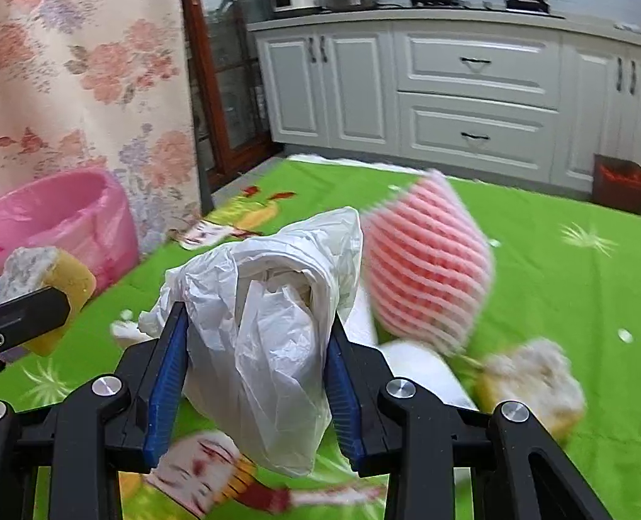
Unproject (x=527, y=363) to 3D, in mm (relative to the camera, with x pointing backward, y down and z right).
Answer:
(-200, 62, 123)

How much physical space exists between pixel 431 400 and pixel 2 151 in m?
0.644

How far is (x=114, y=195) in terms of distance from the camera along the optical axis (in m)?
0.347

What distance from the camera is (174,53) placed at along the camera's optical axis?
25.13 inches

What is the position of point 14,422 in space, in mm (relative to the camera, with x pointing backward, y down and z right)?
(-57, 36, -60)

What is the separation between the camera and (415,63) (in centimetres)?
149.1

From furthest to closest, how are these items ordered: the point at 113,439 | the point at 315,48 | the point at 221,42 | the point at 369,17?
the point at 221,42
the point at 315,48
the point at 369,17
the point at 113,439

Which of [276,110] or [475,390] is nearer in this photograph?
[475,390]

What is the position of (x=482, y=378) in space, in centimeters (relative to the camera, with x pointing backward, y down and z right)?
(-20.8, 7.1, 9.7)

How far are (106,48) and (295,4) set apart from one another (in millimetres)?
1550

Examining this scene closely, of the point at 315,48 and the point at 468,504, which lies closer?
the point at 468,504

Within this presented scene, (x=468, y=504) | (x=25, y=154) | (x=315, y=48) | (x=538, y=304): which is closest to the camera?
(x=468, y=504)

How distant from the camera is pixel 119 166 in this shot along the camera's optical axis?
0.614 metres

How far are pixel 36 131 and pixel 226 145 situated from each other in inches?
65.31

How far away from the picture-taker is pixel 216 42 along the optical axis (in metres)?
1.870

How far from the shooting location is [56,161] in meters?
0.482

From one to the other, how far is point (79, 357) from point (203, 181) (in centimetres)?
61.3

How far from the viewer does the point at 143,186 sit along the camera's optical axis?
2.204 ft

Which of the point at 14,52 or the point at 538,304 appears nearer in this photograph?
the point at 538,304

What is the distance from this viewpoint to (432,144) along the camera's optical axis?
1676mm

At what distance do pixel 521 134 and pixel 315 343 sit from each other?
1657 mm

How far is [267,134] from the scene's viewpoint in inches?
88.57

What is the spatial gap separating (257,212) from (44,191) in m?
0.303
